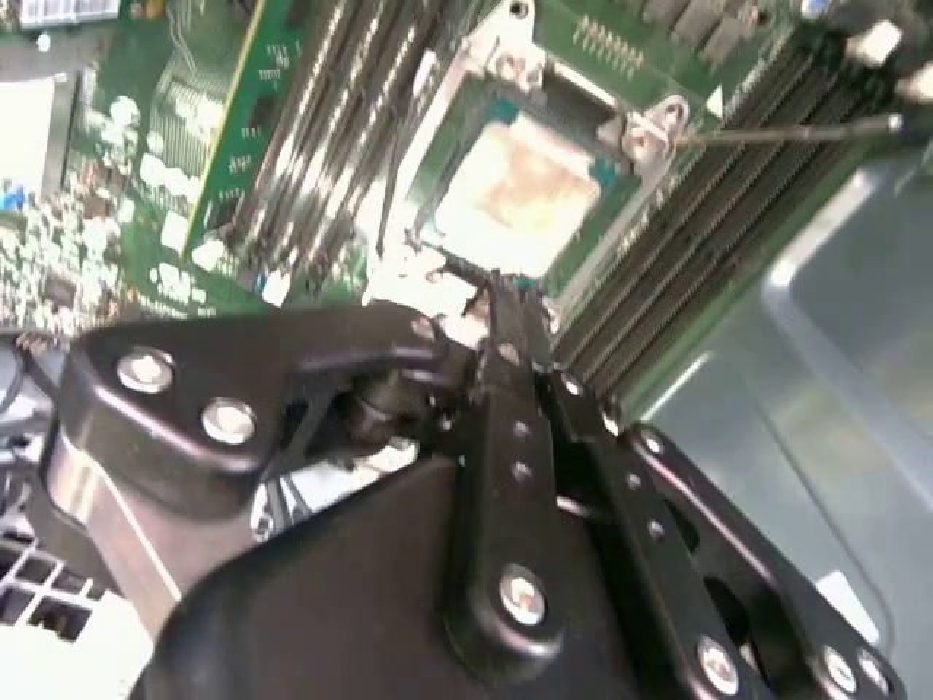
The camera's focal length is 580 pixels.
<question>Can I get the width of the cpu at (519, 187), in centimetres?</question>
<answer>4.3 centimetres</answer>
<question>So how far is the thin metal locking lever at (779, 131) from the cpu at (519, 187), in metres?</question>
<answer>0.082 metres</answer>
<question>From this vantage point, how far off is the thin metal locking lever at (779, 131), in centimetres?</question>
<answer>17.7 centimetres</answer>
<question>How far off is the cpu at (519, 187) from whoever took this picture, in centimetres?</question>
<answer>18.2 centimetres</answer>
